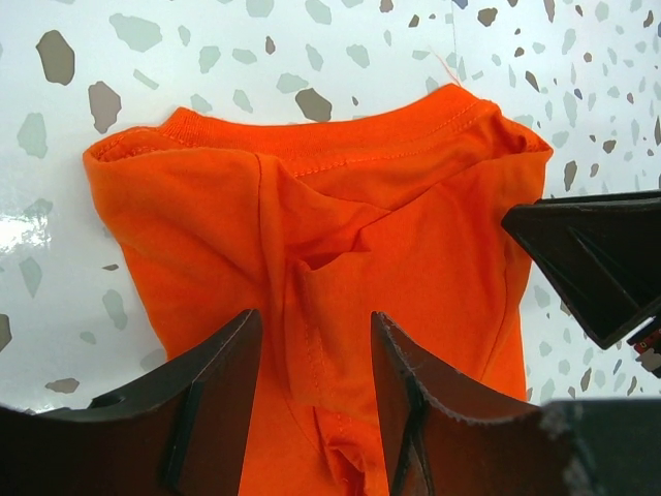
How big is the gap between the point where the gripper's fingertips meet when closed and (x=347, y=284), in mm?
41

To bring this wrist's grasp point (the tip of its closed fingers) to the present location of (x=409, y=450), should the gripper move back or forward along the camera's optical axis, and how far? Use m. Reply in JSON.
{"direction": "back", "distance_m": 0.073}

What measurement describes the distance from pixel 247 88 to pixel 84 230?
98 mm

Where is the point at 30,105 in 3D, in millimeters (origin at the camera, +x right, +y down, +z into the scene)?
(-120, -57, 155)

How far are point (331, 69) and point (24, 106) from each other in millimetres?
138

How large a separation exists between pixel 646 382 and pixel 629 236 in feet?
0.973

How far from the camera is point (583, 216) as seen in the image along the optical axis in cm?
18.5

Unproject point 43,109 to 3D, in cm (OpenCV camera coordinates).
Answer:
(-11.6, -5.6, 15.8)

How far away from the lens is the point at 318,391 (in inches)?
7.25

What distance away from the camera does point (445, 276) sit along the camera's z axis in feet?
0.792

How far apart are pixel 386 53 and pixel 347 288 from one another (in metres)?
0.139

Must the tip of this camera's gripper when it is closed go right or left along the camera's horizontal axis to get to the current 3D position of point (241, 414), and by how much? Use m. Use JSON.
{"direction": "left", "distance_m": 0.019}

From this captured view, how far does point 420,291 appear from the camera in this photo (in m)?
0.233

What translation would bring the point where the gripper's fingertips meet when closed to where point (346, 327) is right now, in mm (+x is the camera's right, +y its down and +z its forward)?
(12, 11, 39)

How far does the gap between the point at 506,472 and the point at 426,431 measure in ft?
0.069

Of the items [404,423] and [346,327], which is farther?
[346,327]

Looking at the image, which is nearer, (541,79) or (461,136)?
(461,136)

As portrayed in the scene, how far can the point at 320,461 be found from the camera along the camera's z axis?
209mm

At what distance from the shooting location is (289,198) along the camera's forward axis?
0.567ft

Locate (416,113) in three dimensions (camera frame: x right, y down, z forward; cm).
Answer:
(4.7, -8.2, 23.7)

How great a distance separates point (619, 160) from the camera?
340 mm

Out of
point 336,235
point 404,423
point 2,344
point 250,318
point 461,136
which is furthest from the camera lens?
point 461,136

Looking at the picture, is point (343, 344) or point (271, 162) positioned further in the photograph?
point (343, 344)

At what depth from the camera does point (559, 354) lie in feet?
1.032

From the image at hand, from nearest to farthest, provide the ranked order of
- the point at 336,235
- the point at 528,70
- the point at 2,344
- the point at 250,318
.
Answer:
the point at 250,318 < the point at 2,344 < the point at 336,235 < the point at 528,70

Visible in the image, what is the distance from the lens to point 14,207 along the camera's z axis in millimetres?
155

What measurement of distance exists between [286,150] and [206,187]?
5.8 centimetres
